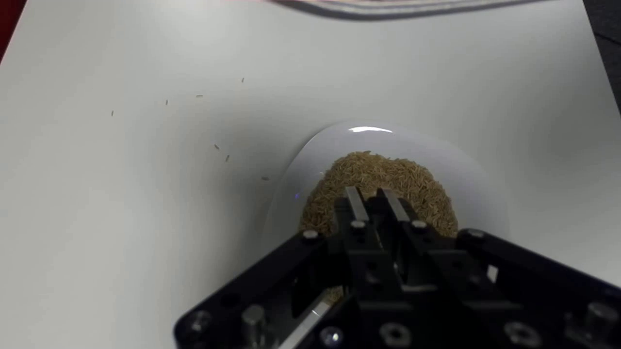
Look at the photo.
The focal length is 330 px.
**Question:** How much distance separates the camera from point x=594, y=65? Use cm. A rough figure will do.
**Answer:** 40 centimeters

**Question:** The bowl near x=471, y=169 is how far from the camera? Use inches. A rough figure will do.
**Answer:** 14 inches

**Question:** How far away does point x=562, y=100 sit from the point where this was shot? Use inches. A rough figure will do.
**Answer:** 15 inches

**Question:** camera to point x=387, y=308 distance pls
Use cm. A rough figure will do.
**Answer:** 8 centimeters

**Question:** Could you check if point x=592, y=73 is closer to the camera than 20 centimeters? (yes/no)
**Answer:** No

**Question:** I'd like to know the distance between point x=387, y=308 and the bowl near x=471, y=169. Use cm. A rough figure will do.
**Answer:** 32 centimeters

